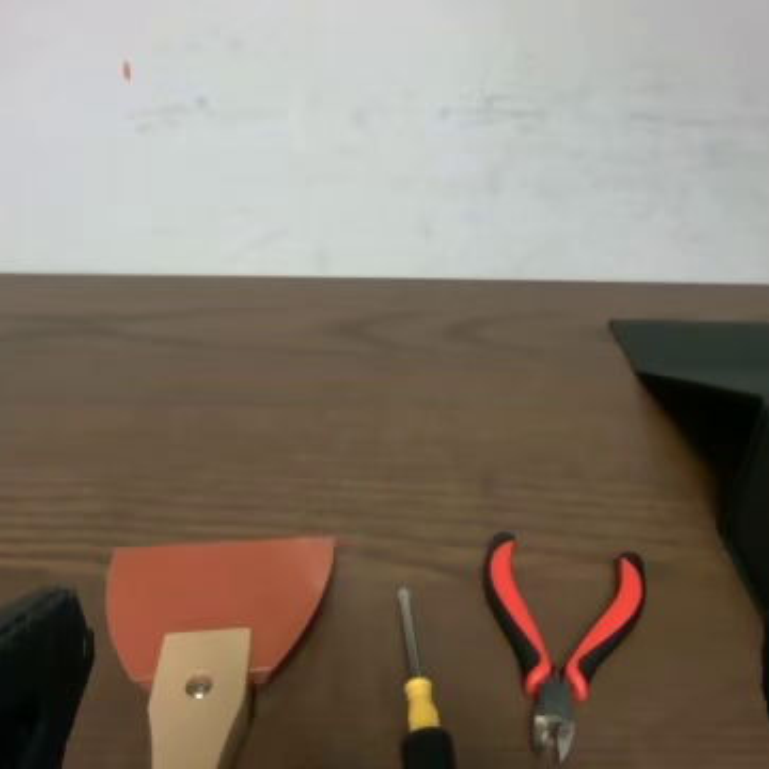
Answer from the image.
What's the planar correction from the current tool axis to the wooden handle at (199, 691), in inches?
It's 3.4 inches left and 5.6 inches down.
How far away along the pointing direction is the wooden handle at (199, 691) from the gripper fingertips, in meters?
Still 0.110 meters.
